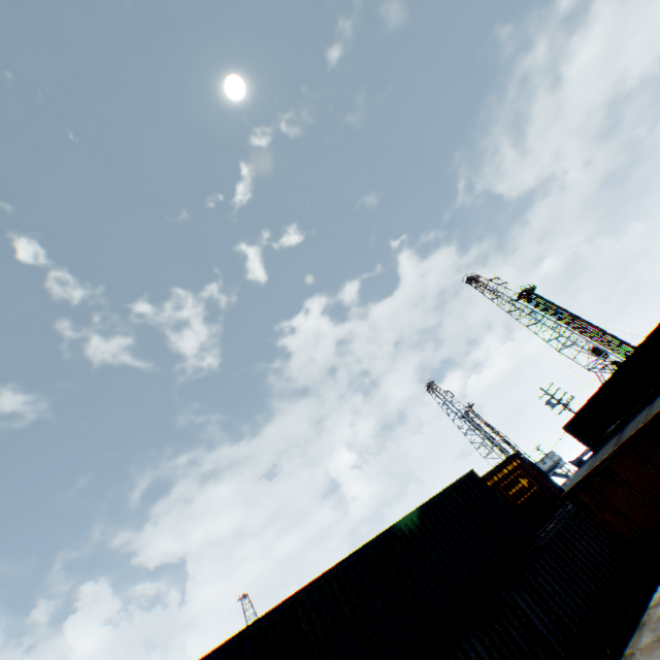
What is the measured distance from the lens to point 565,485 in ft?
156

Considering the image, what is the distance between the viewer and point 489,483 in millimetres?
16359

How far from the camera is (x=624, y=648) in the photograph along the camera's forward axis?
31.7 feet

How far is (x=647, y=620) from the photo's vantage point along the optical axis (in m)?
9.98

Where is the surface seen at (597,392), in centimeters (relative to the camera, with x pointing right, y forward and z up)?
(1833, 2261, -427)

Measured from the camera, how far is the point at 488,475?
54.6ft

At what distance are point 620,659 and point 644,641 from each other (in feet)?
2.81

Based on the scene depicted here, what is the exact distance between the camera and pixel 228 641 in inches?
328

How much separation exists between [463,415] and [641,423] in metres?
73.5

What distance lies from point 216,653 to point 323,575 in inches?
125

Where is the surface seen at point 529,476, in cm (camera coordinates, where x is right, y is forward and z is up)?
(1030, 1703, -758)

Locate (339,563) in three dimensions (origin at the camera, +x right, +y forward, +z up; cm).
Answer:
(30, 1016, -719)

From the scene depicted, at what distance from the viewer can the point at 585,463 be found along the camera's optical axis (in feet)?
34.1

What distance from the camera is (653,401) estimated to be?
8.70 meters

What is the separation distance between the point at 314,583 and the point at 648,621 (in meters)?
10.1

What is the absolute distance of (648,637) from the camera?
30.2 feet
